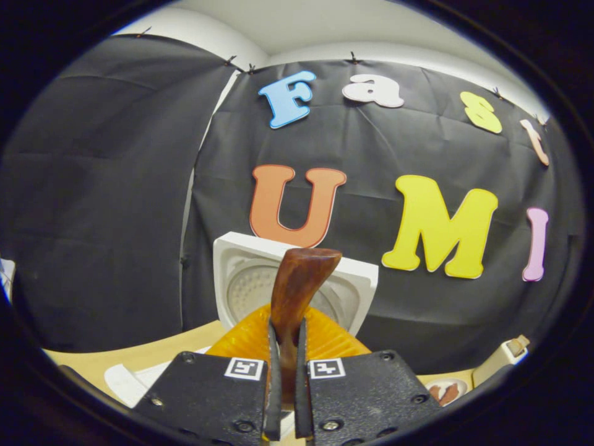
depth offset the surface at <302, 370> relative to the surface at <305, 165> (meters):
-0.53
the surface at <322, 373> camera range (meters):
0.05
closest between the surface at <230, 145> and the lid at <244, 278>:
lid at <244, 278>
